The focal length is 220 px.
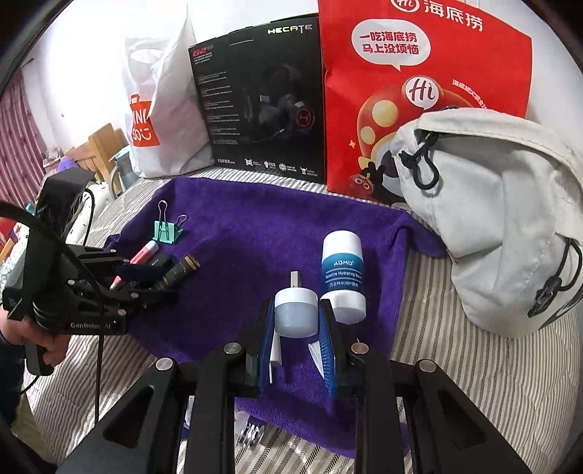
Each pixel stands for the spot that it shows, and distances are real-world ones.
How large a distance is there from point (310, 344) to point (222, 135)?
33.3cm

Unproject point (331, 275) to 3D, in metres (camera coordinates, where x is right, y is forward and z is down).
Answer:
(0.027, 0.172, 0.021)

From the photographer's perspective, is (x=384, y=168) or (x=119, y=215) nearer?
(x=384, y=168)

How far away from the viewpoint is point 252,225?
0.859ft

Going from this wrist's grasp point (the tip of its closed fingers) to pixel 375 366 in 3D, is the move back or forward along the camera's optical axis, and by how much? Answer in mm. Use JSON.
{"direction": "back", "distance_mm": 61}

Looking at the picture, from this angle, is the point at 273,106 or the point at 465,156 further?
the point at 273,106

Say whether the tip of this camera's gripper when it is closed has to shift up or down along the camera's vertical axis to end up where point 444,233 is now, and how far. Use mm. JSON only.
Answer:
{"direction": "up", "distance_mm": 48}

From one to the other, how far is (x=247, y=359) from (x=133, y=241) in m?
0.270

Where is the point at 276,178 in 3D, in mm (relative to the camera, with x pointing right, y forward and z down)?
(-32, 336, -108)

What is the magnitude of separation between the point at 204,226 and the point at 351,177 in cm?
19.5

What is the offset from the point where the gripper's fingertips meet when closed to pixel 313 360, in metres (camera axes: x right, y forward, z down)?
(0.012, 0.026, 0.049)

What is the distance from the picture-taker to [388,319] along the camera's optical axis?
0.146m

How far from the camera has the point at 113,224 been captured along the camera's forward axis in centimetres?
31.8

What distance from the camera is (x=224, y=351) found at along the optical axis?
2.98 inches

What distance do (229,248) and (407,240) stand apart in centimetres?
18.5

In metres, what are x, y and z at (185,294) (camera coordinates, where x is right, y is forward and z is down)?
(-0.114, 0.207, 0.047)

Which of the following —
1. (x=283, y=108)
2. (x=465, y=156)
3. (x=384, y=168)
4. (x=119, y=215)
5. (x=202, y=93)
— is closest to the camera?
(x=465, y=156)

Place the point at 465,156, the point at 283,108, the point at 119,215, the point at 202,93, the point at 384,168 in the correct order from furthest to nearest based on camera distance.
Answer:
the point at 119,215 → the point at 202,93 → the point at 283,108 → the point at 384,168 → the point at 465,156

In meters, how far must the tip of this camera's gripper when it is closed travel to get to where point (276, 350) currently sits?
0.041

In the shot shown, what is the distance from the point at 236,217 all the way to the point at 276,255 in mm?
83

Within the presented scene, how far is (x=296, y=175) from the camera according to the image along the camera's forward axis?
32.4 cm

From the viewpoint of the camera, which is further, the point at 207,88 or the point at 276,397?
the point at 207,88

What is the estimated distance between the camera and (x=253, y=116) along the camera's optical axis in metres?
0.273

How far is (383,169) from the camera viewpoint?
0.228 meters

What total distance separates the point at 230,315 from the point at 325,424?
0.408 feet

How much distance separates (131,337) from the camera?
0.588ft

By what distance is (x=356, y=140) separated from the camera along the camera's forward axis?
0.730 ft
